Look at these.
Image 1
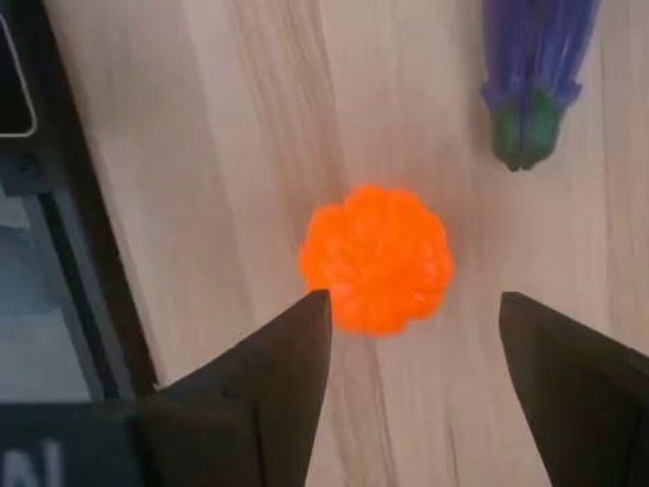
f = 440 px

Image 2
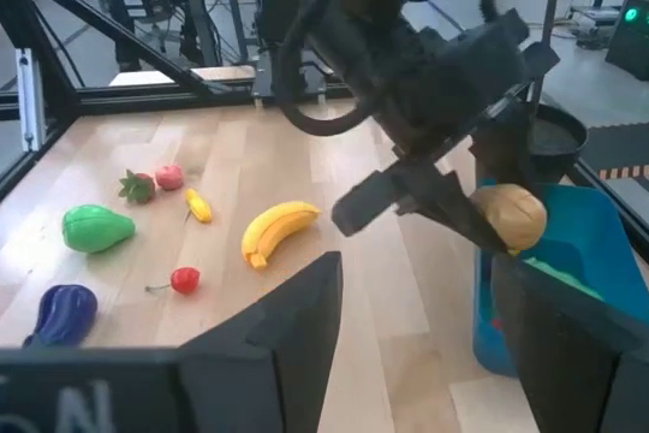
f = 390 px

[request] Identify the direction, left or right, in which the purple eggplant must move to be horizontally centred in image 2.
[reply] right
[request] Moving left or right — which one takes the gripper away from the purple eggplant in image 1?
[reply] left
